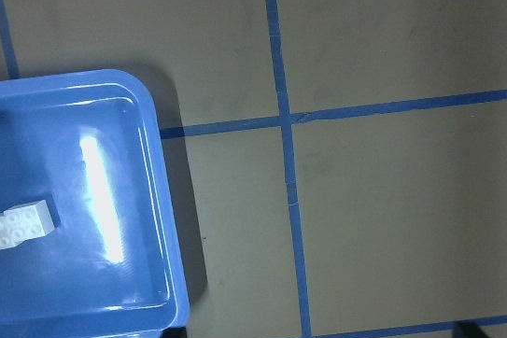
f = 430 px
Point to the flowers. No flowers in this image
Give the pixel coordinates of the tray. column 124, row 261
